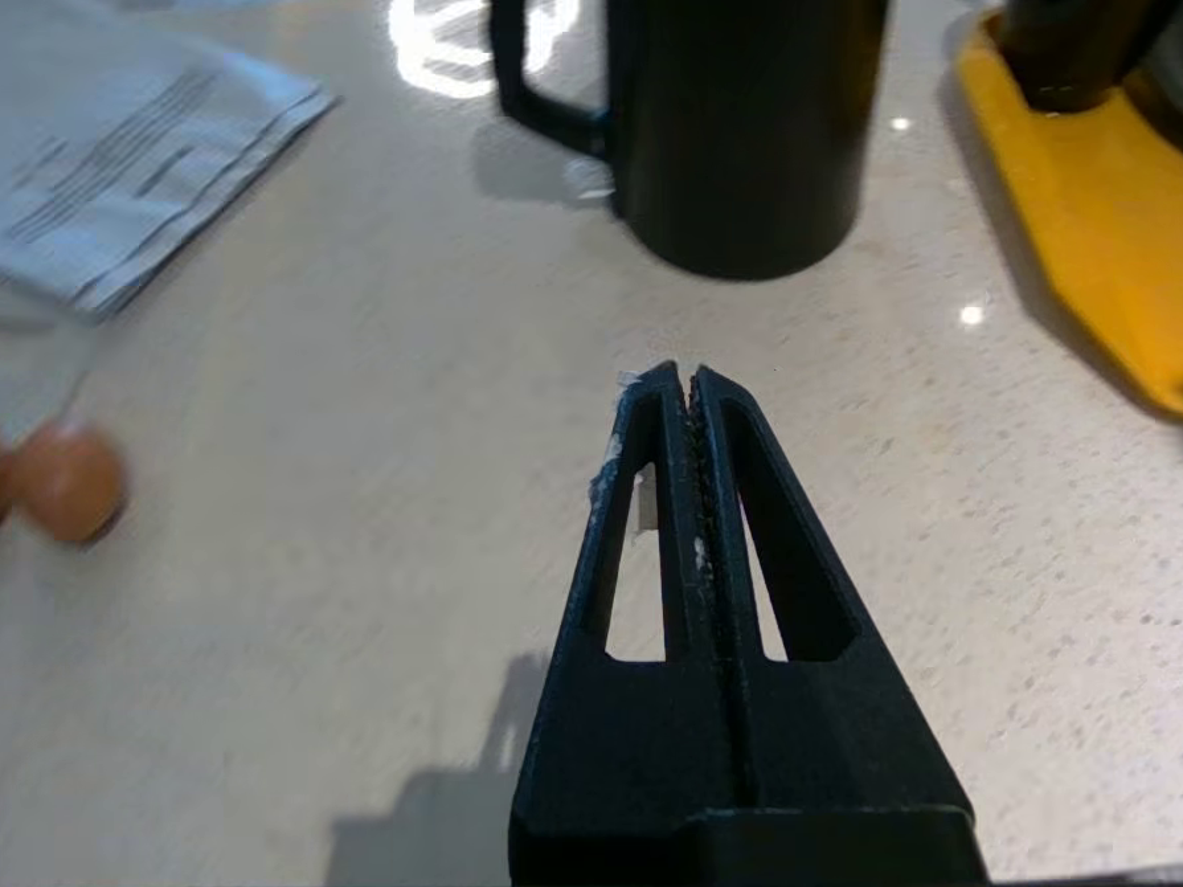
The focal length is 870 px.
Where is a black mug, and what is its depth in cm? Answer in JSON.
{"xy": [743, 24], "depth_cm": 33.0}
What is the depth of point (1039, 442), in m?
0.38
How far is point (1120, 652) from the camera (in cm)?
33.4
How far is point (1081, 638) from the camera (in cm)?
33.7
